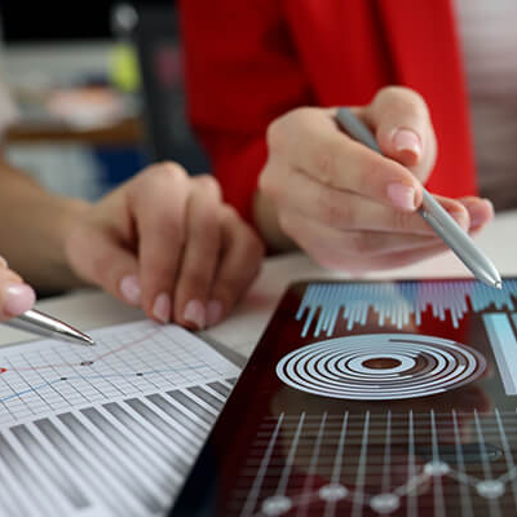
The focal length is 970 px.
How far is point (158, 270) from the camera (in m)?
0.521
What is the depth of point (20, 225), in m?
0.624
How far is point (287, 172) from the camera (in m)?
0.536
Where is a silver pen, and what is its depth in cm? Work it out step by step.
Position in the image: (432, 212)
Endpoints: (337, 109), (500, 287)
Apparent size = sqrt((500 - 337)^2 + (287 - 109)^2) = 241 px
Physical size: about 11.5 cm
Depth = focal length * physical size / apparent size = 970 * 11.5 / 241 = 46.3 cm
